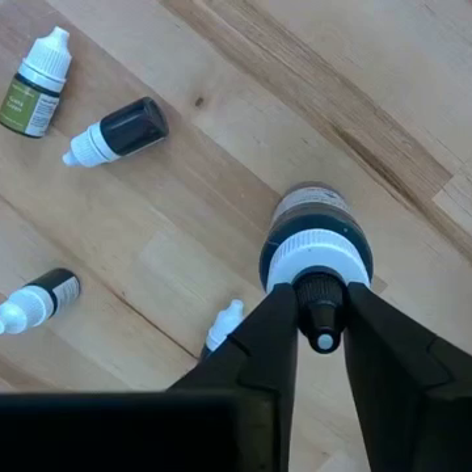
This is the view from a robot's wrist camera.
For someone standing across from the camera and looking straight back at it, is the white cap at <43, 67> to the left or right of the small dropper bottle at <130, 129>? Right.
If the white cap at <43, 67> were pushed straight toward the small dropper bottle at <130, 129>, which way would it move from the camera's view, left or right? Right.
